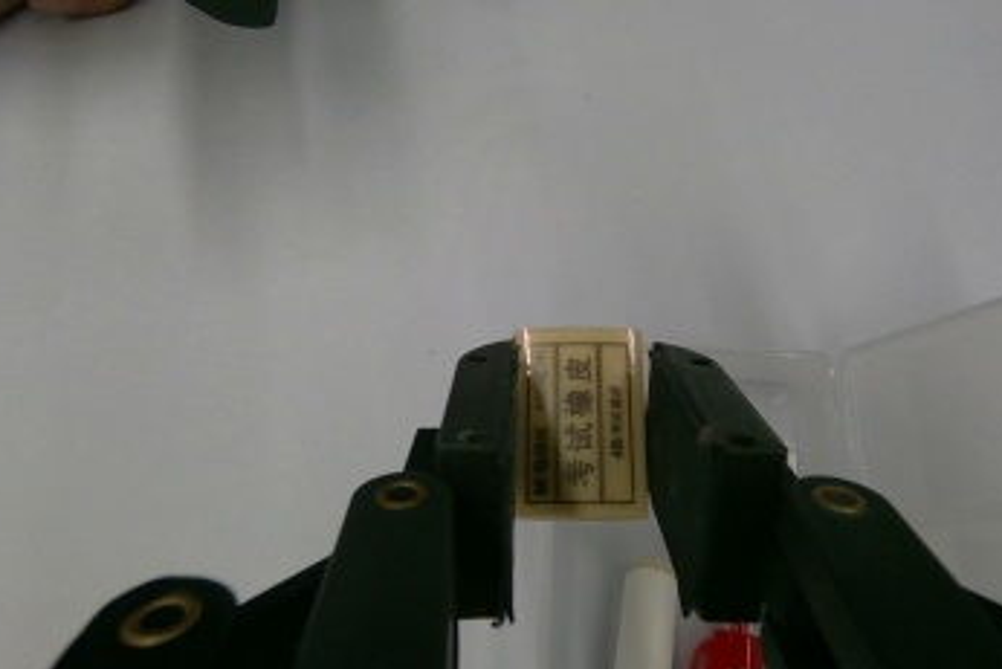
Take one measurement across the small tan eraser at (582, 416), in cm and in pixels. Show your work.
Real size ~ 2.6 cm
Edge pixels: (582, 328), (582, 516)
Size in the image = 516 - 328 = 188 px
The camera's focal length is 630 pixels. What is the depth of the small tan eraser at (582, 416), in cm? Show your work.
Distance from the camera = focal length * real size / size in the image = 630 * 2.6 / 188 = 8.7 cm
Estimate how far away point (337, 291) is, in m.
0.190
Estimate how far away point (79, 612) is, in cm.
15.9
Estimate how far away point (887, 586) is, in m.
0.053
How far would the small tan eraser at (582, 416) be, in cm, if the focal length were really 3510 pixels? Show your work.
Distance from the camera = focal length * real size / size in the image = 3510 * 2.6 / 188 = 48.5 cm
